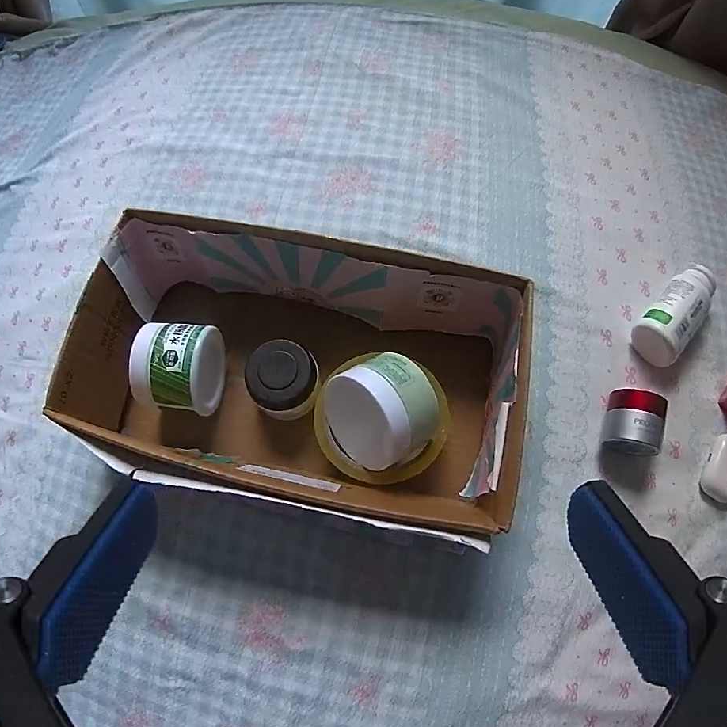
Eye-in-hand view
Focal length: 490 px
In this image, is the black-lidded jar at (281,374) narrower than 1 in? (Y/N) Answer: N
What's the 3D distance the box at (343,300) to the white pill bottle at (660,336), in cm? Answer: About 26.1 cm
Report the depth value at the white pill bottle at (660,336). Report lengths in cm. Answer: About 34.2 cm
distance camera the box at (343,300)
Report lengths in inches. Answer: About 14.7 in
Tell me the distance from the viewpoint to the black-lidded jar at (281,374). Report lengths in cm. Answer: About 33.7 cm
